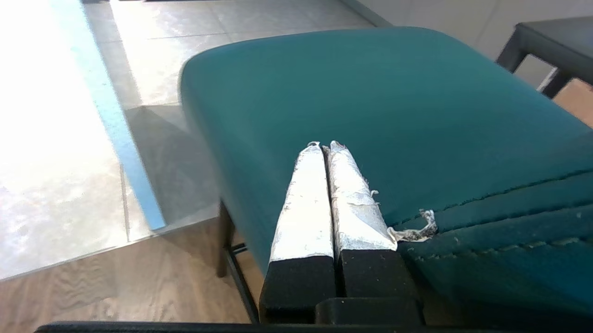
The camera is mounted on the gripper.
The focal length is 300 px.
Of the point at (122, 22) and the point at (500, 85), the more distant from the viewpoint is the point at (122, 22).
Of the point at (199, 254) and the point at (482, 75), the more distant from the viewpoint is the point at (199, 254).
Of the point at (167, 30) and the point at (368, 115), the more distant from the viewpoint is the point at (167, 30).
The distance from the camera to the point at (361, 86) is 11 inches.
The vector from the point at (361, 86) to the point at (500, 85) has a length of 6 inches.
